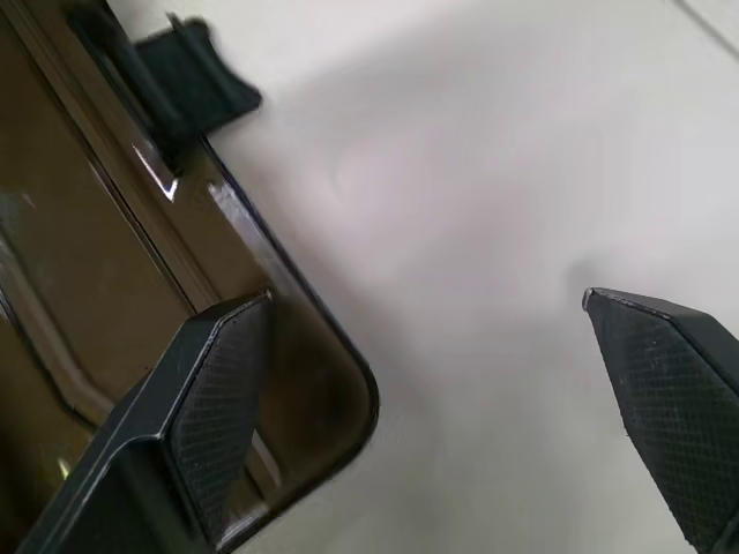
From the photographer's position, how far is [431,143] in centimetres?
12.4

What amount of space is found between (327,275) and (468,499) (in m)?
0.06

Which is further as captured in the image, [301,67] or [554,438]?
[301,67]

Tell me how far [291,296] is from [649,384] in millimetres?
73

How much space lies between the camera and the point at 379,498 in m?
0.09

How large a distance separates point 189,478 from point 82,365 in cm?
4.9

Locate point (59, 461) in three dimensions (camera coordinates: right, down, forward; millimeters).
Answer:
(-60, 36, 88)

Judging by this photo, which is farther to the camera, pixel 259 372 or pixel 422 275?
pixel 422 275

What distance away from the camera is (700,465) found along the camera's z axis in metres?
0.07

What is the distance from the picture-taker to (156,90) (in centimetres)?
11.3

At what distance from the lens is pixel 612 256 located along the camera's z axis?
0.387ft

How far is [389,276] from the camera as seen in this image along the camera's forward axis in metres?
0.11

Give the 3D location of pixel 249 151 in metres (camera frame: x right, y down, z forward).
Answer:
(-0.029, -0.032, 0.116)

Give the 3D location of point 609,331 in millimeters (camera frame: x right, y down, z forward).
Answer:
(50, 11, 93)

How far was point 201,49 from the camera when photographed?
122mm

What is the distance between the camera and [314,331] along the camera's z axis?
0.10m

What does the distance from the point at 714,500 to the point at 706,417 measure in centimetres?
1.2

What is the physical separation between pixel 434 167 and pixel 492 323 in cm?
4.4

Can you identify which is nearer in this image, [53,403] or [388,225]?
[53,403]

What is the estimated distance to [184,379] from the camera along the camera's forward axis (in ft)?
0.21
